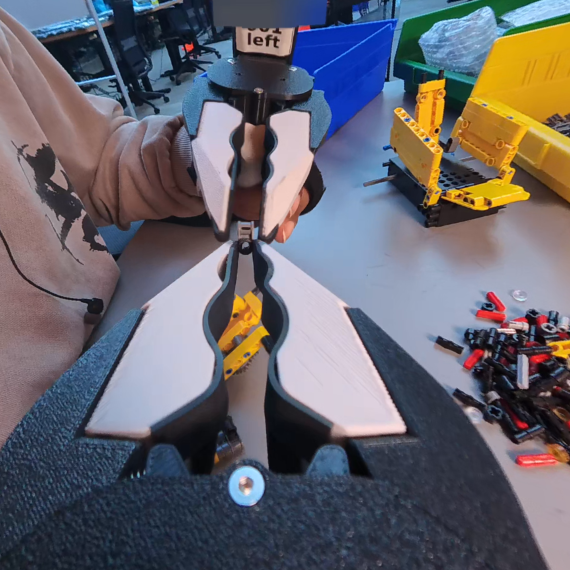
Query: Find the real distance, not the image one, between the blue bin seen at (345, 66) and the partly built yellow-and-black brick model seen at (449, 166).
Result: Around 21.8 cm
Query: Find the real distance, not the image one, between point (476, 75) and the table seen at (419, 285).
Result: Around 35.8 cm
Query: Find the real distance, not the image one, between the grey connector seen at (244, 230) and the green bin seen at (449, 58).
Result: Around 48.2 cm
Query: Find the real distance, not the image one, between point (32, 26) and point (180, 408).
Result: Around 362.3 cm
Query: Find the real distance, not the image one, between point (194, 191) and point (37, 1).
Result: Around 326.4 cm
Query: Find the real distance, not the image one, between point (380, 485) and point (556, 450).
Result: Around 17.4 cm
